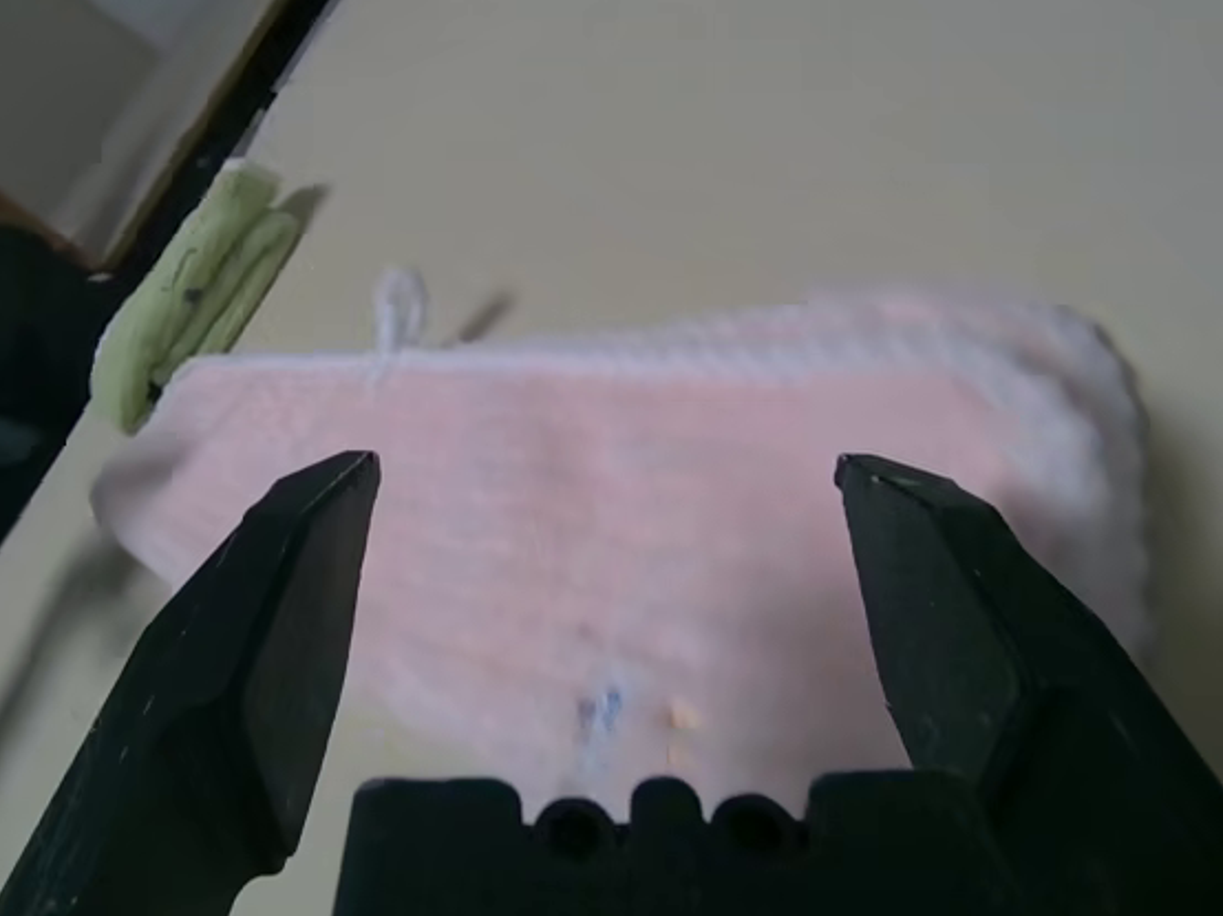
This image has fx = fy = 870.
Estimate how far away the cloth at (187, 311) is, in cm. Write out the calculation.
Real size ~ 21.1 cm
Edges: (110, 418), (280, 184)
Apparent size = sqrt((280 - 110)**2 + (418 - 184)**2) = 289 px
Depth = focal length * real size / apparent size = 870 * 21.1 / 289 = 63.5 cm
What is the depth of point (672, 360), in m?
0.25
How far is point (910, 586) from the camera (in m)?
0.10
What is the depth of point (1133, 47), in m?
0.20
